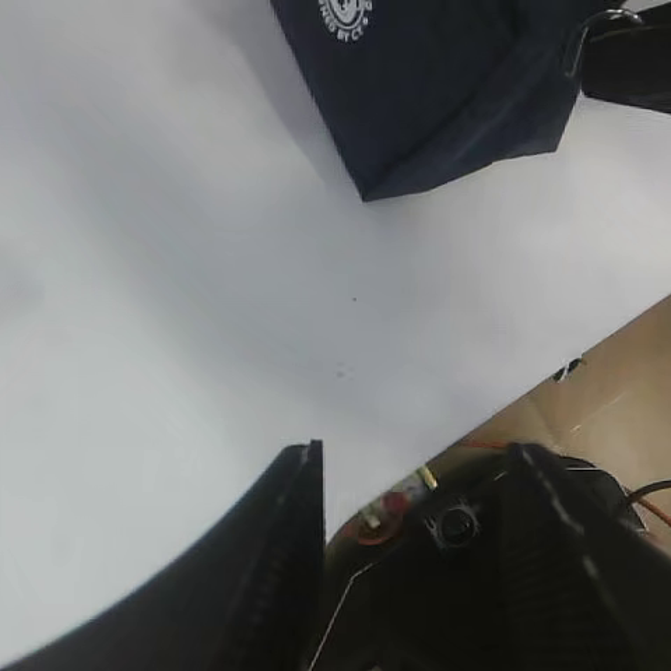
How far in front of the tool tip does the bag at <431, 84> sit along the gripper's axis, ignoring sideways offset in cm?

Looks like 19.9 cm.

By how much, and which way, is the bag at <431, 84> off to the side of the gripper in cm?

Estimate: 0.8 cm to the right.

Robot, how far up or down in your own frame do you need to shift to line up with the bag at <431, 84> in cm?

Jog 5.9 cm up.

